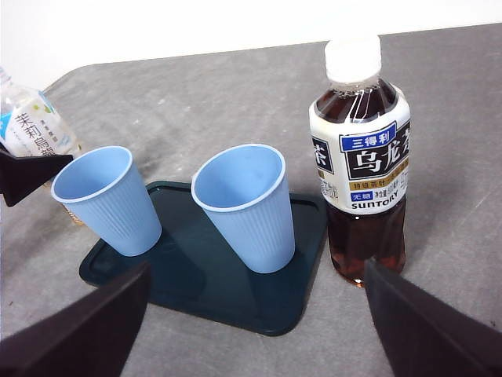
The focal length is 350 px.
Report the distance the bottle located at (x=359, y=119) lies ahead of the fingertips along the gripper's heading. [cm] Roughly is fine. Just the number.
10
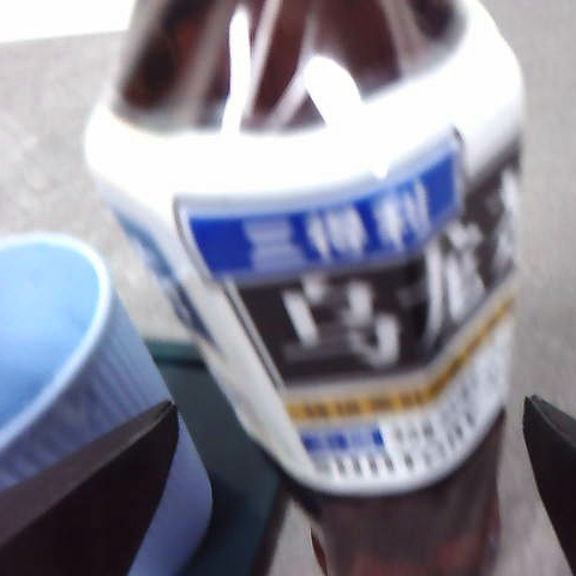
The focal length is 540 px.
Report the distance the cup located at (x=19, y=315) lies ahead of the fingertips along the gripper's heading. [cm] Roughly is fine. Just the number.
5
